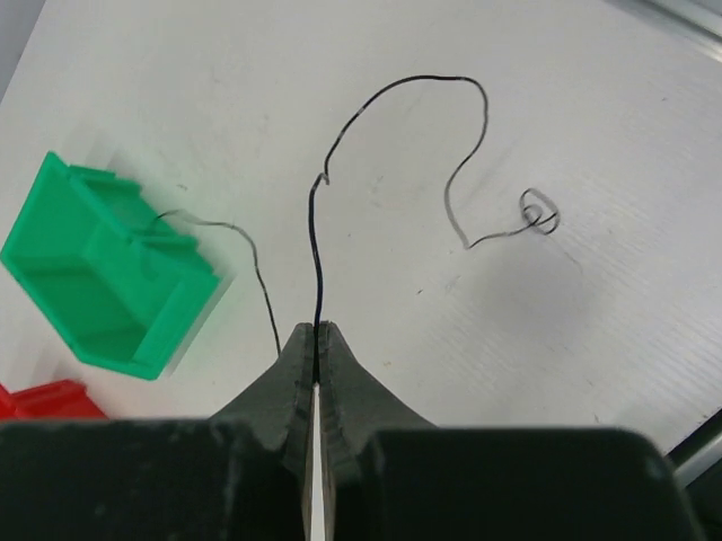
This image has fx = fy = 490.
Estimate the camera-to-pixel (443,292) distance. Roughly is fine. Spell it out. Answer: Thirty-six centimetres.
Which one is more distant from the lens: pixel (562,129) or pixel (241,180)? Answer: Pixel (241,180).
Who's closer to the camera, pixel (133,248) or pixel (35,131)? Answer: Pixel (133,248).
